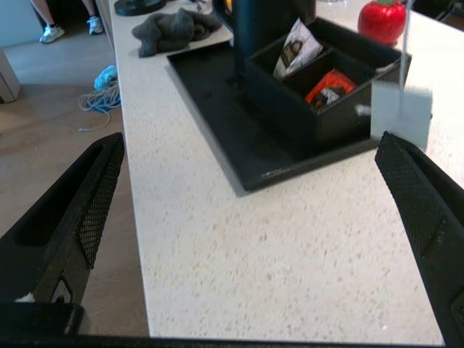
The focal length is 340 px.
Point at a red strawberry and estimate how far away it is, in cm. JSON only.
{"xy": [381, 17], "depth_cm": 55.6}
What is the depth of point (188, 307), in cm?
27.4
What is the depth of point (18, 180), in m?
1.710
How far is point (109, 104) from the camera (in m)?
2.121
